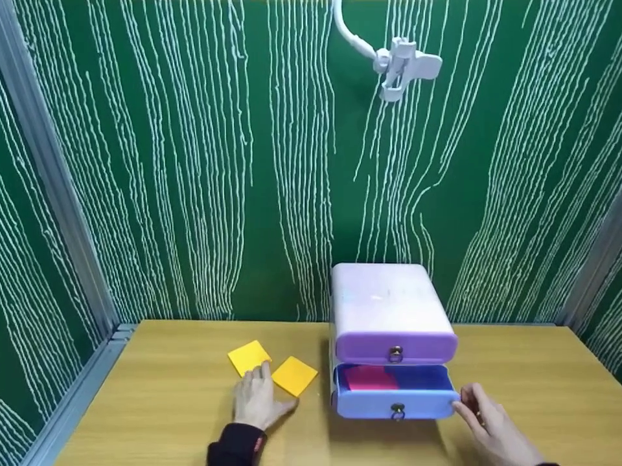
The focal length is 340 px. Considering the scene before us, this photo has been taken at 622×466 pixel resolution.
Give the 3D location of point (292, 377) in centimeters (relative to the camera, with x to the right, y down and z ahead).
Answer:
(-4.0, 30.5, 72.1)

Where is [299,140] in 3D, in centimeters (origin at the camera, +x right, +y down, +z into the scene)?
(-2.2, -17.7, 65.6)

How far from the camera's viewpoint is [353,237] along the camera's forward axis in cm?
77.8

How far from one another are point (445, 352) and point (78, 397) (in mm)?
742

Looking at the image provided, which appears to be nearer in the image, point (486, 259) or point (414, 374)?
point (414, 374)

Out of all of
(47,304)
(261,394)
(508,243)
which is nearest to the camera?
(261,394)

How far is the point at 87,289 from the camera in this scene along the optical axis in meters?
0.80

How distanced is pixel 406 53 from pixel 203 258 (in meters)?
0.60

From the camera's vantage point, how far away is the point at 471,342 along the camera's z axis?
2.830 feet

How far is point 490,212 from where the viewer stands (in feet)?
2.48

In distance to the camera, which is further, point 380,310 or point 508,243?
point 508,243

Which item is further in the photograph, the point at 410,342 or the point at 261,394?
the point at 261,394

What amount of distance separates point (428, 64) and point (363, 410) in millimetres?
533

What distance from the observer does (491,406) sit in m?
0.52

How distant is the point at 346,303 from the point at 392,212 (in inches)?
9.71

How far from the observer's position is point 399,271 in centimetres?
68.0

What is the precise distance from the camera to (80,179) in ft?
2.31

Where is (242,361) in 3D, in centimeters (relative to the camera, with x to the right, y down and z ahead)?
(-15.4, 28.8, 76.2)

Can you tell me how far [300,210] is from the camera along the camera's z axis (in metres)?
0.73

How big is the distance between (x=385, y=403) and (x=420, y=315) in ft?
0.51

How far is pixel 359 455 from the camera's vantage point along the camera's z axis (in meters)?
0.60

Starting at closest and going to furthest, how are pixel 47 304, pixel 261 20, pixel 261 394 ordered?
pixel 261 20 < pixel 261 394 < pixel 47 304

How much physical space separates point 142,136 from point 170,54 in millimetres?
164
